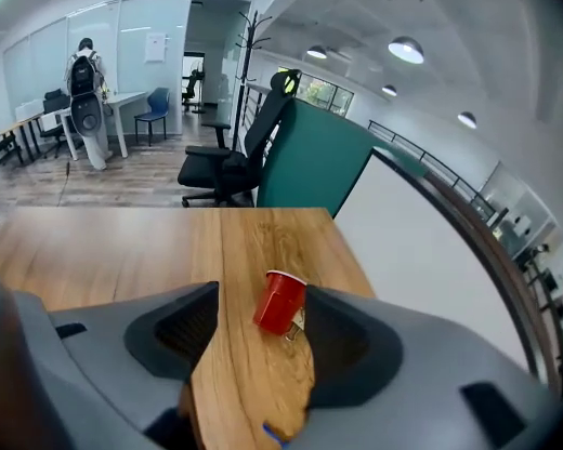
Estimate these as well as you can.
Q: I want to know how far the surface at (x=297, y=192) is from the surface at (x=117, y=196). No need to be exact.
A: 164 centimeters
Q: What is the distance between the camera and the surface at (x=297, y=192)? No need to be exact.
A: 70 centimeters
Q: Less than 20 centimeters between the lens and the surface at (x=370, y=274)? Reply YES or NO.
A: NO
